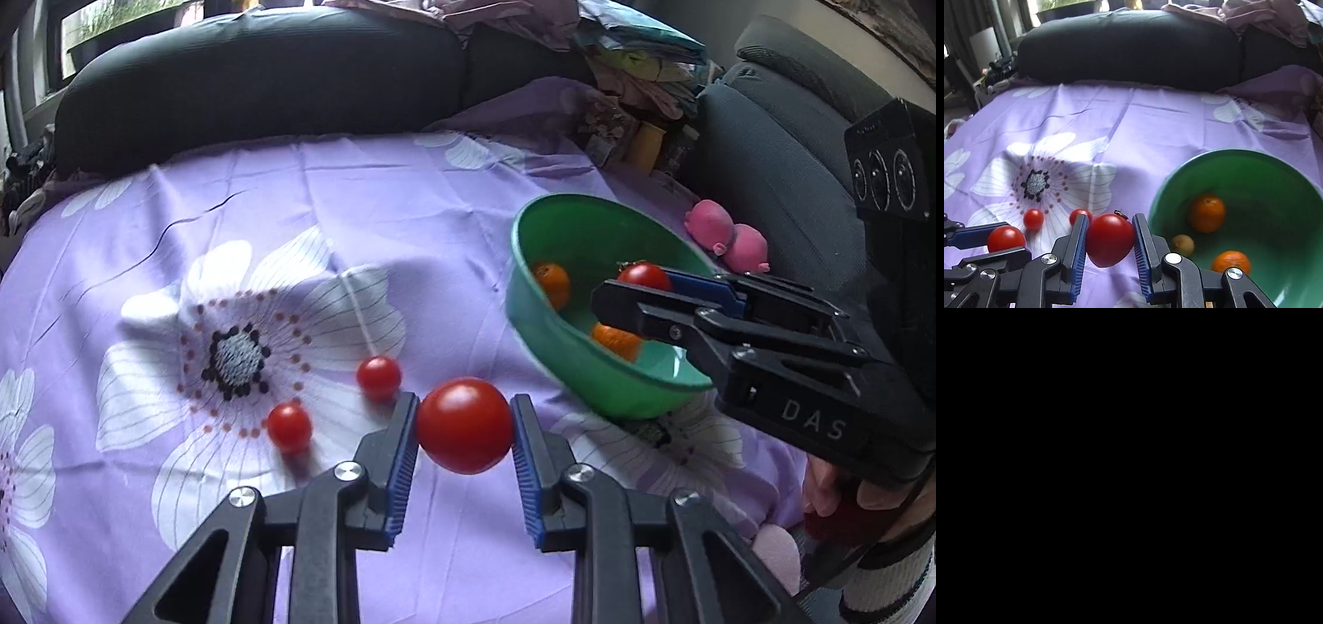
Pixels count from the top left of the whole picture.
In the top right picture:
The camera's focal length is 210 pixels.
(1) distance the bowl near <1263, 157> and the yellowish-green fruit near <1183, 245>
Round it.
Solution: 14 cm
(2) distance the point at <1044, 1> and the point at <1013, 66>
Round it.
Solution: 84 cm
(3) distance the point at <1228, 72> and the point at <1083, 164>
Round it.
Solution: 46 cm
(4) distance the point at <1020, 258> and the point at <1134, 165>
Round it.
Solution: 19 cm
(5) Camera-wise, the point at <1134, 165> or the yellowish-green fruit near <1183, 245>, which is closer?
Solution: The yellowish-green fruit near <1183, 245>
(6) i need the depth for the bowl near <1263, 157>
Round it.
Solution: 21 cm
